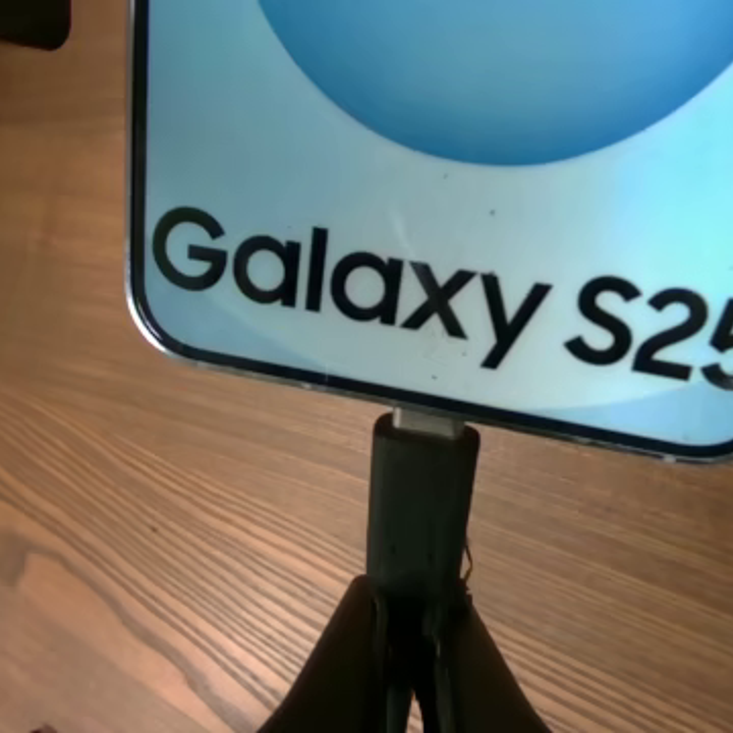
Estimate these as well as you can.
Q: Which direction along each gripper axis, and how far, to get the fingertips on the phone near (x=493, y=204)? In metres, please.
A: right: 0.008 m, up: 0.059 m, back: 0.009 m
